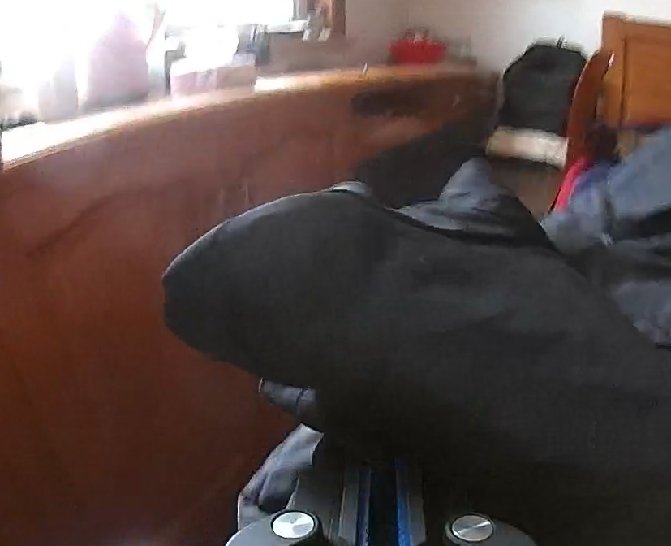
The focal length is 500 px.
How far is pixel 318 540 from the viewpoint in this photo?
0.078 meters

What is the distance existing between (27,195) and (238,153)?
365mm

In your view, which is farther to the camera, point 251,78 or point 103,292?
point 251,78

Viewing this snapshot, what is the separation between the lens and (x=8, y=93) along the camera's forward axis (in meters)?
0.695

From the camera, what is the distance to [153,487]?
2.316 ft

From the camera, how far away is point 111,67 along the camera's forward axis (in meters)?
0.801

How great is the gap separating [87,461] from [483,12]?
7.077ft

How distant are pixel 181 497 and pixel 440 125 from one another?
49.55 inches

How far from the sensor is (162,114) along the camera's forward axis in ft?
2.075

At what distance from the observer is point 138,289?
64.4 cm

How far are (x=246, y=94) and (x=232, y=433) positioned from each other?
23.08 inches

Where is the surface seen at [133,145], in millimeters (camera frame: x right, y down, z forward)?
(-262, -166, 595)

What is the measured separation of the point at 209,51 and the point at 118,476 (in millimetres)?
766

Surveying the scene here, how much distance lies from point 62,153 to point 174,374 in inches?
14.53

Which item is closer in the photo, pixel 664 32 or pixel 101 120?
pixel 101 120

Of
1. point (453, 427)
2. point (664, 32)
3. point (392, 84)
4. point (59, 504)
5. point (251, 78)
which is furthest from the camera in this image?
point (664, 32)

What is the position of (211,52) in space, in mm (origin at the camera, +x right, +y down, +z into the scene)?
(-248, -428, 888)

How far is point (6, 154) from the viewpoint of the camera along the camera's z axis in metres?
0.459

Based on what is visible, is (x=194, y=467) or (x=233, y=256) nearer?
(x=233, y=256)

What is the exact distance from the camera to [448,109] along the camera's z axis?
153.7cm

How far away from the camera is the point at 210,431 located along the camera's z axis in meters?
0.808

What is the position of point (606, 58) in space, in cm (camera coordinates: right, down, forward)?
(67.0, -55.9, 105.0)

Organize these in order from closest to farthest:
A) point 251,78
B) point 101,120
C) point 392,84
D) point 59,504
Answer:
1. point 59,504
2. point 101,120
3. point 251,78
4. point 392,84
